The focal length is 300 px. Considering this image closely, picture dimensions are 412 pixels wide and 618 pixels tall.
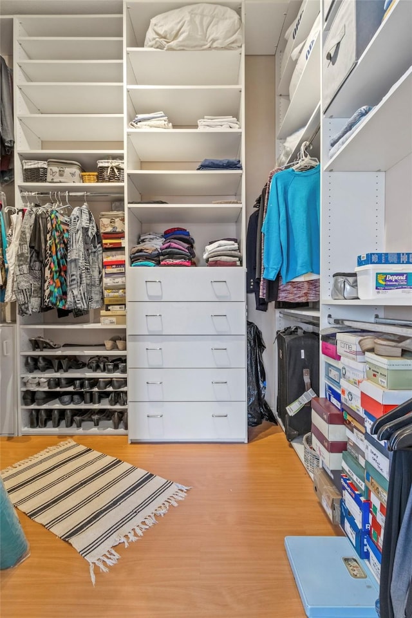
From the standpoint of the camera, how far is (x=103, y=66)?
199 cm

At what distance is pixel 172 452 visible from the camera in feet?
6.02

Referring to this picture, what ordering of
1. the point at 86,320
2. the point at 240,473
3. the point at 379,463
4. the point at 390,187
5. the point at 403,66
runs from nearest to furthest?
the point at 379,463
the point at 403,66
the point at 390,187
the point at 240,473
the point at 86,320

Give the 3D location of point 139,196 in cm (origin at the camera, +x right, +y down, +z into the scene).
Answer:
(-52, -88, 233)

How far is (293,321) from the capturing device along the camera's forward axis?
2.19 m

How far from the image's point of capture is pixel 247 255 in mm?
2172

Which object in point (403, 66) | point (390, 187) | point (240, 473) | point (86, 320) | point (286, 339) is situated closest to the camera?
point (403, 66)

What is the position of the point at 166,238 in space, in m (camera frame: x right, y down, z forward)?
(-0.28, -0.50, 2.13)

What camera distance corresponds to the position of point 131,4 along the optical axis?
1.86 m

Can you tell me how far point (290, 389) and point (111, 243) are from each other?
153cm

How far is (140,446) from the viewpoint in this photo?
6.29ft

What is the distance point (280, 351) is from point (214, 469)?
853 mm

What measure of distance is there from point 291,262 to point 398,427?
115cm

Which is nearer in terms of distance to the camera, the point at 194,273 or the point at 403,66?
the point at 403,66

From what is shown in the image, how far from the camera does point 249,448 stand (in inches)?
73.8

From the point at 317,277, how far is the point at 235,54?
1503mm

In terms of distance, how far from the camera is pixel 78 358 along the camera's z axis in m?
2.36

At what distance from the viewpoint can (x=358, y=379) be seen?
104 cm

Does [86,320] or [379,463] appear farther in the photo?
[86,320]

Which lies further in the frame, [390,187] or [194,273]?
[194,273]

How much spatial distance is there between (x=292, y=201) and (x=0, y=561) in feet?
6.54

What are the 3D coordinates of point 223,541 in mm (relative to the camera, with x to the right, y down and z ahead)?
(68, 896, 1156)

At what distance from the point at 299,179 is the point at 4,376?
88.8 inches
